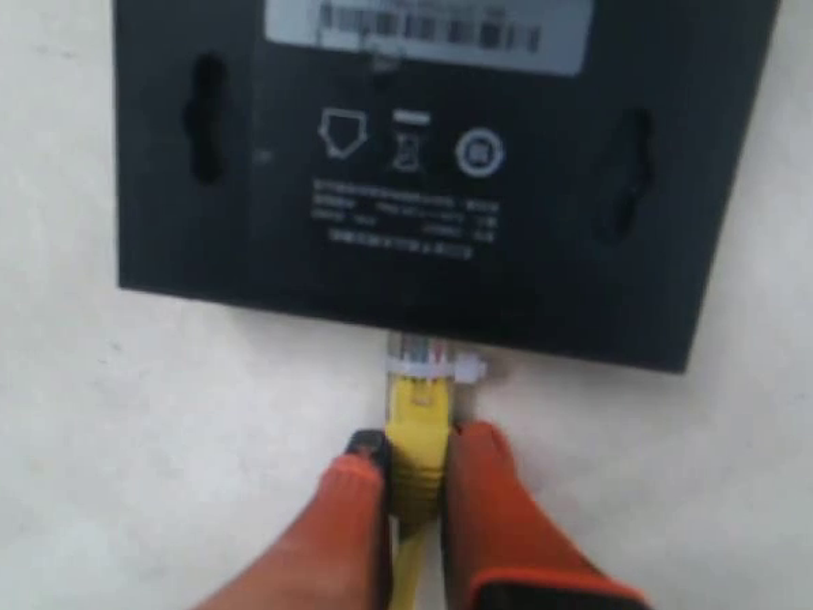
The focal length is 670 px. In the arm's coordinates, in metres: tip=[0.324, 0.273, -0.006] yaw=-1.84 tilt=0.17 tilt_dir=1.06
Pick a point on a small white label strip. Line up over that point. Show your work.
Small white label strip: pixel (505, 34)
Spot straight below the gripper: (421, 477)
Offset right in the picture ≈ 0.011 m
Offset up in the picture ≈ 0.074 m
Picture right, in the arm's axes = (cos(yaw), sin(yaw)) = (cos(-1.84), sin(-1.84)) = (-0.266, -0.964)
Picture up, in the arm's axes = (-sin(yaw), cos(yaw)) = (0.964, -0.266)
Move = offset right × picture right + offset up × picture up = 0.011 × (-0.266, -0.964) + 0.074 × (0.964, -0.266) = (0.068, -0.030) m
Goal = tip + move = (0.324, 0.273) + (0.068, -0.030) = (0.392, 0.243) m
Distance to move = √(0.068² + (-0.030)²) = 0.074 m
Lined up before the move (within 0.02 m)? 0.074 ≥ 0.02, so no
